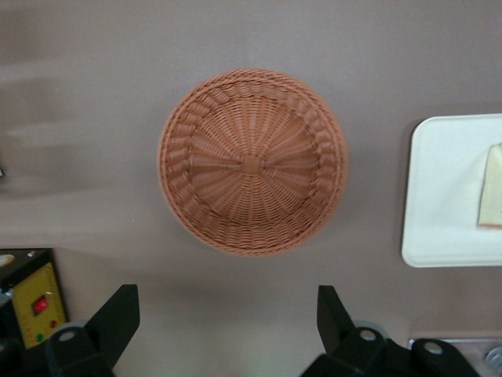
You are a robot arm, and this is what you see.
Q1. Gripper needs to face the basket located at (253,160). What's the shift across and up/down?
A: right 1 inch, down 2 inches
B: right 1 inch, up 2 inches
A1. B

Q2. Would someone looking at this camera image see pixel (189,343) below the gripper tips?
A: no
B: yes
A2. B

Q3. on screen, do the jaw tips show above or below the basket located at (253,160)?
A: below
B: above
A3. A

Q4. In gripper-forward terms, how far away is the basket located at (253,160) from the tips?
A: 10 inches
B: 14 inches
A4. B

